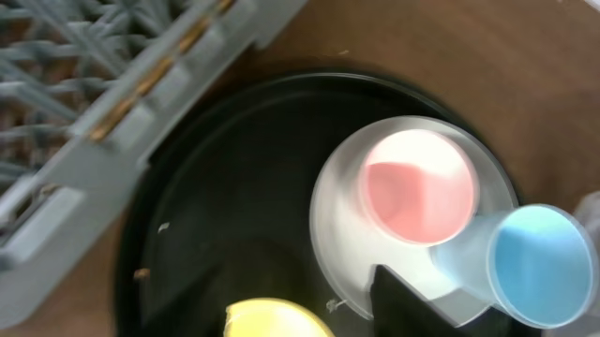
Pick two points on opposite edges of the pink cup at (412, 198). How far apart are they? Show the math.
Actual span ~ 7.4 cm
Edges: (394, 236), (443, 137)
Apparent span = sqrt((443 - 394)**2 + (236 - 137)**2) = 110 px
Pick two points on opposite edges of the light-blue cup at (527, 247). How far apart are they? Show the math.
Actual span ~ 7.7 cm
Edges: (495, 306), (550, 206)
Apparent span = sqrt((550 - 495)**2 + (306 - 206)**2) = 114 px
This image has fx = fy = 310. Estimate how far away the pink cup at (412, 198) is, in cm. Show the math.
Depth = focal length * actual span / apparent span = 310 * 7.4 / 110 = 20.9 cm
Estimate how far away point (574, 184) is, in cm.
31.4
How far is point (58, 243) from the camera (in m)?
0.215
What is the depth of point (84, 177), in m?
0.196
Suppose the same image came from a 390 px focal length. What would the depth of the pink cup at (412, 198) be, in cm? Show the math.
Depth = focal length * actual span / apparent span = 390 * 7.4 / 110 = 26.2 cm
